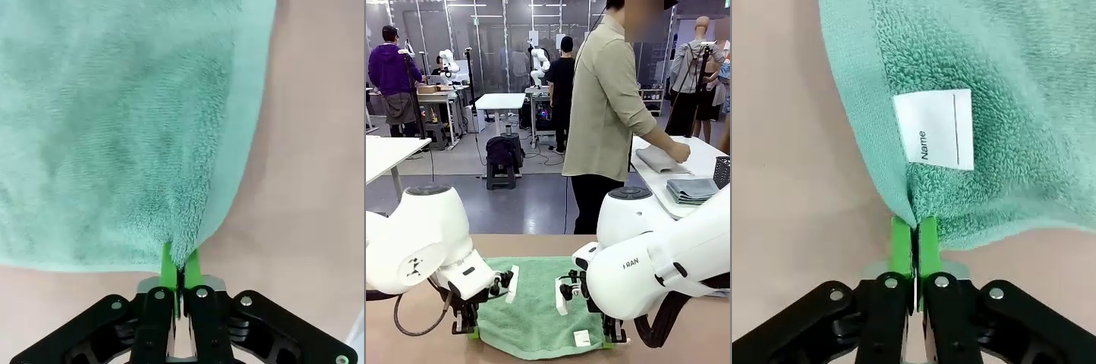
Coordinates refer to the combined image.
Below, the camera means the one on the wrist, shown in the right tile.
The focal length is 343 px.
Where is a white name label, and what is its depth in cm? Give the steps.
Location: (934, 129)
Opposite edges: (932, 91), (934, 165)
Span in the image = sqrt((934 - 932)^2 + (165 - 91)^2) = 74 px
Physical span: about 3.0 cm
Depth = focal length * physical span / span in the image = 343 * 3.0 / 74 = 13.9 cm
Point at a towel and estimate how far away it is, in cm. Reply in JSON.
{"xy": [1022, 65], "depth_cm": 13.8}
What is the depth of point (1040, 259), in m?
0.188
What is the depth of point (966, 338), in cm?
8.1
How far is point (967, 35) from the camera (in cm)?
12.9
